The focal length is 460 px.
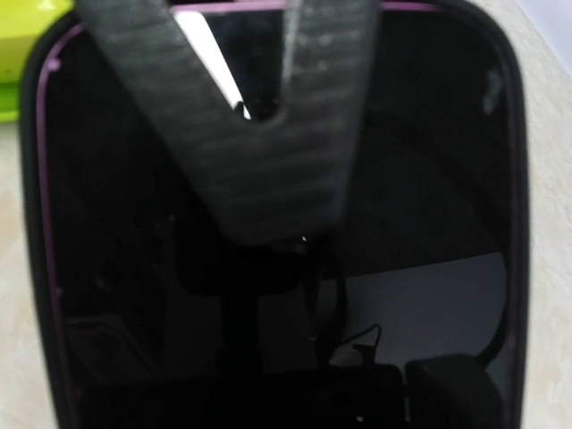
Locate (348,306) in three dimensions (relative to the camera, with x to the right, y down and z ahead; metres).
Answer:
(0.010, 0.013, 0.064)

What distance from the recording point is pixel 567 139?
0.408 meters

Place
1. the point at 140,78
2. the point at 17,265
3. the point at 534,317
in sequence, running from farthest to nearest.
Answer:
the point at 534,317, the point at 17,265, the point at 140,78

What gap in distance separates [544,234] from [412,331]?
1.027 ft

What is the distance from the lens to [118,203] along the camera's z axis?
0.061 m

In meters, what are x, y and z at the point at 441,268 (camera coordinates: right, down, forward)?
(0.023, 0.008, 0.065)

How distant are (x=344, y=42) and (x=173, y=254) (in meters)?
0.036

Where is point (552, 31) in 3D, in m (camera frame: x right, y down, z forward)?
(0.355, -0.240, 0.521)

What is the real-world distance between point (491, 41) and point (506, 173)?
0.020m

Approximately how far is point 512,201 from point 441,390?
3.1 centimetres

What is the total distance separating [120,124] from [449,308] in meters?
0.054

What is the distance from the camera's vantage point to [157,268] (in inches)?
2.44

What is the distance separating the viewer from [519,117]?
0.063m

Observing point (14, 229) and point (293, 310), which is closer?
point (293, 310)

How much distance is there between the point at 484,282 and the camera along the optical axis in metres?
0.065

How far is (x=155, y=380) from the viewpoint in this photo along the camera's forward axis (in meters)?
0.063

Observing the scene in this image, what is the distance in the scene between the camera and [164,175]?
6.0 centimetres

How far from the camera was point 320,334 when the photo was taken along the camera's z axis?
0.064 metres

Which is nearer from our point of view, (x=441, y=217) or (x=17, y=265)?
(x=441, y=217)

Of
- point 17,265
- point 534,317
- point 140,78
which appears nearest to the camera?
point 140,78

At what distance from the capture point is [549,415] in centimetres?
24.7

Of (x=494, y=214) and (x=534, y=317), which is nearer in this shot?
(x=494, y=214)
